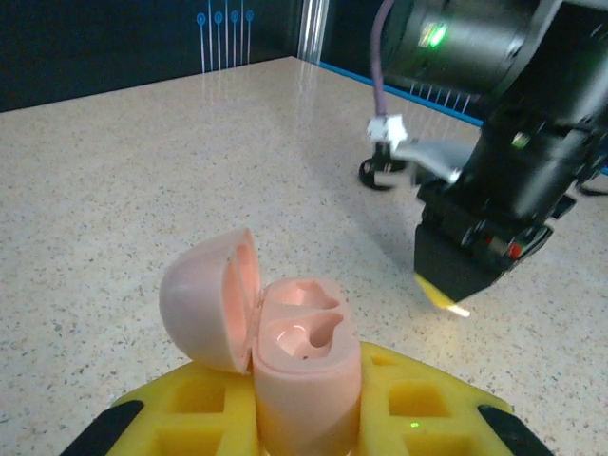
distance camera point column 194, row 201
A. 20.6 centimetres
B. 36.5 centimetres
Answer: B
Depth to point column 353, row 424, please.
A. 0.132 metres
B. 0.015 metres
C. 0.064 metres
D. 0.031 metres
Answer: C
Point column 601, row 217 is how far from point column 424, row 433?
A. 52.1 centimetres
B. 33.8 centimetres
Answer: A
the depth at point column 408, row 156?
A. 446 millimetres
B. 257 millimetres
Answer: B
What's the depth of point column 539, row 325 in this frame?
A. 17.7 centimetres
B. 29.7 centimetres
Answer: B
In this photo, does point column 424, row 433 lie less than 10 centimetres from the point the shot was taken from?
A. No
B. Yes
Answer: B
